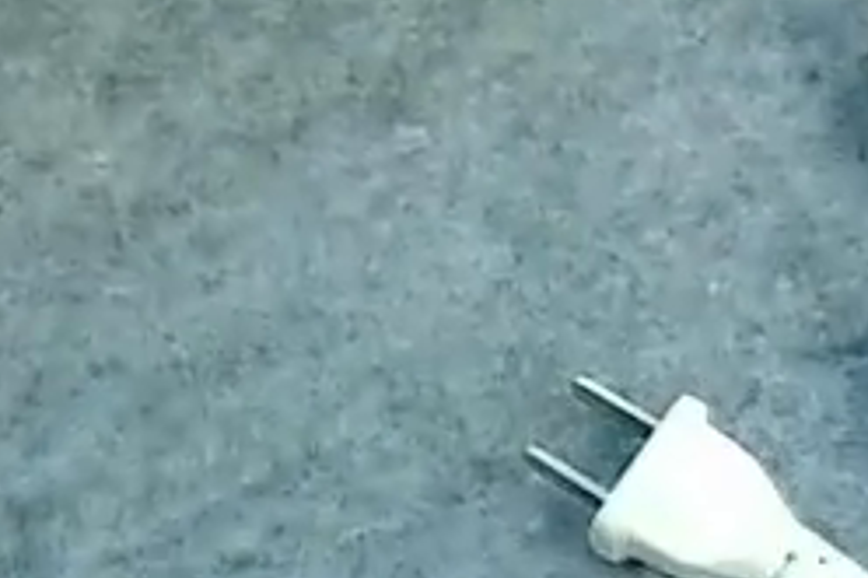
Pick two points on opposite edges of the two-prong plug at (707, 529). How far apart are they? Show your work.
Real size ≈ 2.0 cm
Opposite edges: (664, 574), (765, 471)
Size in pixels = sqrt((765 - 664)^2 + (574 - 471)^2) = 144 px
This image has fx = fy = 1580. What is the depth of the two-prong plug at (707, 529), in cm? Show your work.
Distance = focal length * real size / size in pixels = 1580 * 2.0 / 144 = 21.9 cm
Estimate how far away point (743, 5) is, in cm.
24.6
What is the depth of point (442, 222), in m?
0.245
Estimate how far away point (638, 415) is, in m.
0.226
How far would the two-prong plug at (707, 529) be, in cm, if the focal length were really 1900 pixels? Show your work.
Distance = focal length * real size / size in pixels = 1900 * 2.0 / 144 = 26.4 cm
